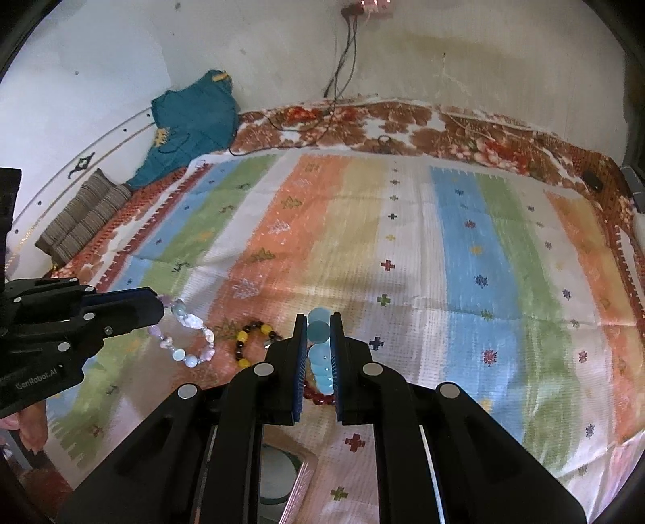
The distance between the lens and the striped cloth at (464, 250) is 34.3 centimetres.
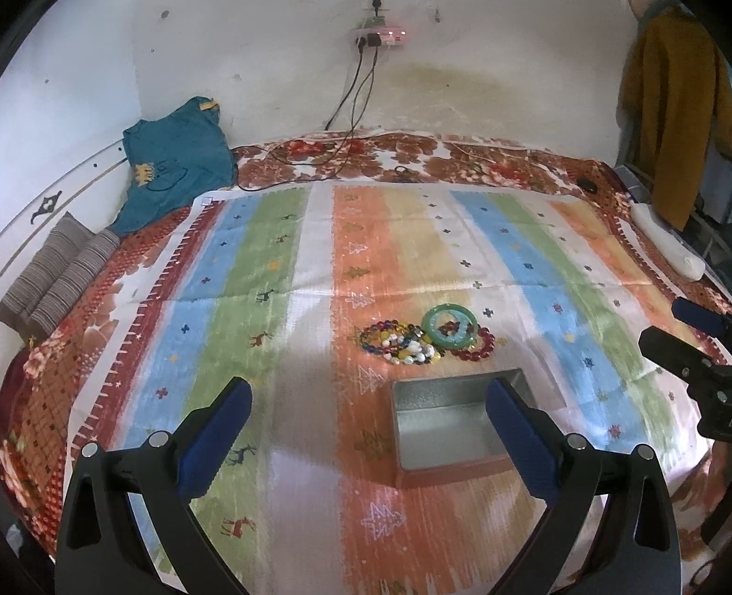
The distance between the lens and the teal garment at (175, 160) is 70.4 centimetres.
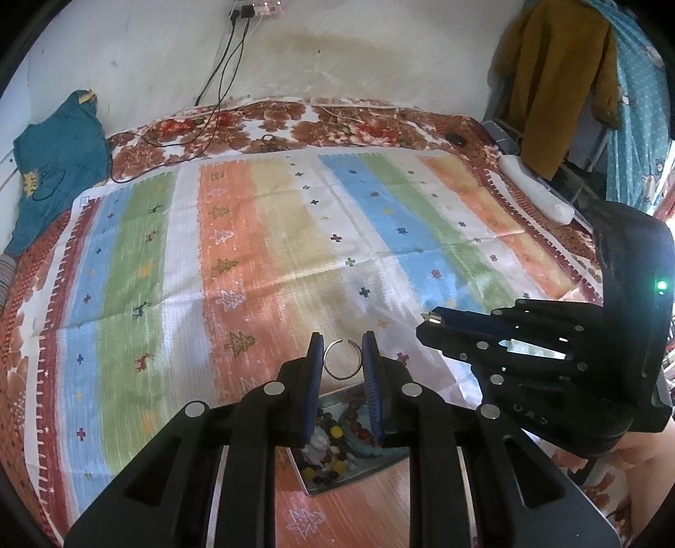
The distance between the lens and the floral bedsheet at (337, 122) is 77.6 centimetres.
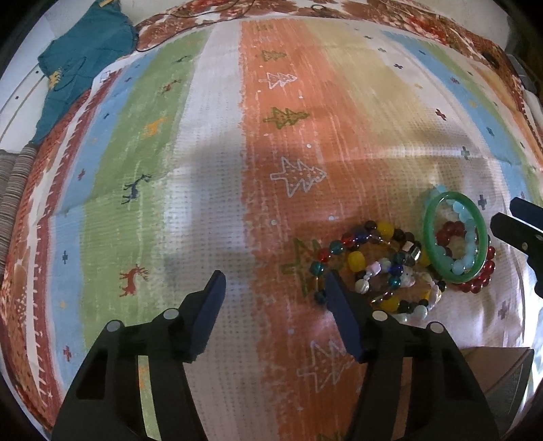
The distance between the lens and the point at (181, 252) is 13.9 centimetres.
